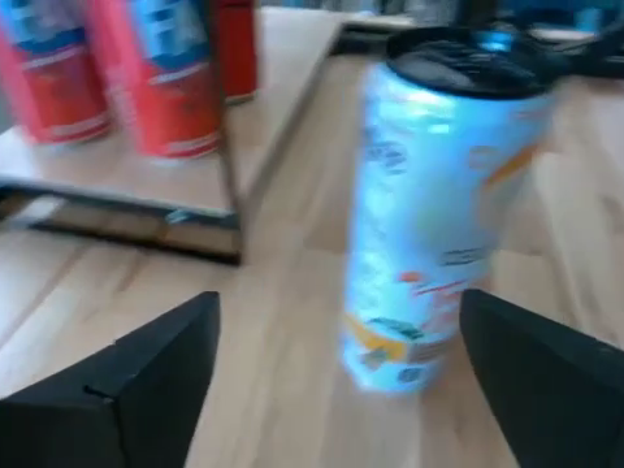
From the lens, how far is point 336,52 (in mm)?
560

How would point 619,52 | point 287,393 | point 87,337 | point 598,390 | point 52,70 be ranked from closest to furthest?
1. point 598,390
2. point 287,393
3. point 87,337
4. point 52,70
5. point 619,52

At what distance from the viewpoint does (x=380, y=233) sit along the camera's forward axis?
0.469 ft

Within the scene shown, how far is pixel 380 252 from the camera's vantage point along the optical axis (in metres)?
0.148

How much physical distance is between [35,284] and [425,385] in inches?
9.32

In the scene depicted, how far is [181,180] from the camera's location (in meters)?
0.265

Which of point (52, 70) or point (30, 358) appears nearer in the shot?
point (30, 358)

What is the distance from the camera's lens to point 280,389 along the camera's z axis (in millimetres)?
210

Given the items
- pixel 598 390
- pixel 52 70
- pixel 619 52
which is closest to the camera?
pixel 598 390

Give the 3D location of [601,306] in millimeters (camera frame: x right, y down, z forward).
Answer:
(176, 44, 255)

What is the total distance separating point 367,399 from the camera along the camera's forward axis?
207 millimetres

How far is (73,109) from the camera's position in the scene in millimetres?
276

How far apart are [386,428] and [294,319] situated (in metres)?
0.077

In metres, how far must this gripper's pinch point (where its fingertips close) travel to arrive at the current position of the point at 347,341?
0.102

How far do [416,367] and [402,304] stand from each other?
4.6 cm

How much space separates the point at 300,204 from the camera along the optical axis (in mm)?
322

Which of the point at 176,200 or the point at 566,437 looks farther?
the point at 176,200

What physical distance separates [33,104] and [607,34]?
602mm

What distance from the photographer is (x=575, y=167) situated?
1.217 ft

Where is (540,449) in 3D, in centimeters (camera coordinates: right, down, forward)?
(4.2, 4.0, 7.8)

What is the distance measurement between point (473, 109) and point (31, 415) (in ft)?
0.354

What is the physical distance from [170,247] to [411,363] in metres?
0.178

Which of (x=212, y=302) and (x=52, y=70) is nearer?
(x=212, y=302)

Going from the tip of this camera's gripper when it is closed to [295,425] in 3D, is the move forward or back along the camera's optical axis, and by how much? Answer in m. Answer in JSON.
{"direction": "forward", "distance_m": 0.087}

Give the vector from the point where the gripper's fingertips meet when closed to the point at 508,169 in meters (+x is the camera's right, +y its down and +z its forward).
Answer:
(0.047, -0.038, 0.010)

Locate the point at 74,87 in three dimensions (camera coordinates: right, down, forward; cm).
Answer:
(-15.4, -9.5, 26.9)

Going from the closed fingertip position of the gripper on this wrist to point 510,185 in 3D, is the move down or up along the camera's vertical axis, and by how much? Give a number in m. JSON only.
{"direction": "up", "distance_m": 0.034}
